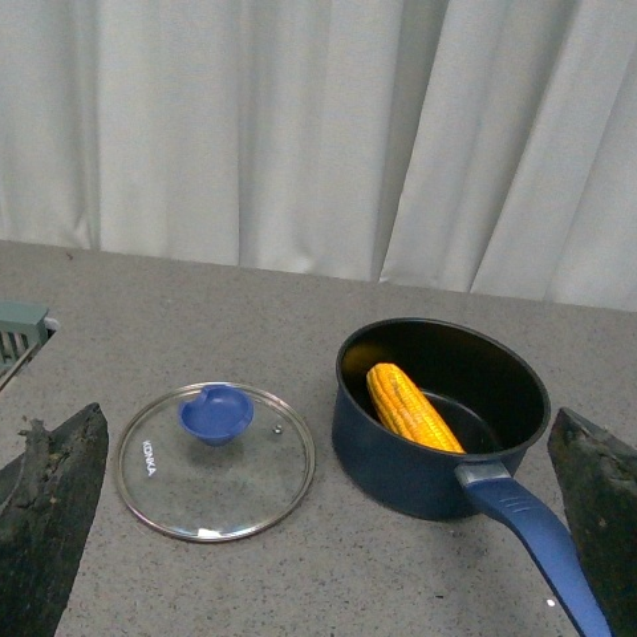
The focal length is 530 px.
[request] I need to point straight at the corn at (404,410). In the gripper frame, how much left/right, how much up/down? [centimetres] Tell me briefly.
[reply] Shift 9.5 centimetres to the right and 20.8 centimetres down.
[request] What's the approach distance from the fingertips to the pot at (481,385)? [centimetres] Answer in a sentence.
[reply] Counting only the direction the gripper points, the pot at (481,385) is ahead of the jaw tips by 31.8 centimetres.
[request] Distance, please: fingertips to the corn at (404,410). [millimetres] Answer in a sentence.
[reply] The distance from the fingertips to the corn at (404,410) is 347 millimetres.
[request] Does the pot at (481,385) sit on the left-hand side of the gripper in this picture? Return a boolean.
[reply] False
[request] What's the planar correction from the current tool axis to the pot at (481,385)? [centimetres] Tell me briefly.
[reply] You'd move 18.1 centimetres to the right and 22.5 centimetres down.
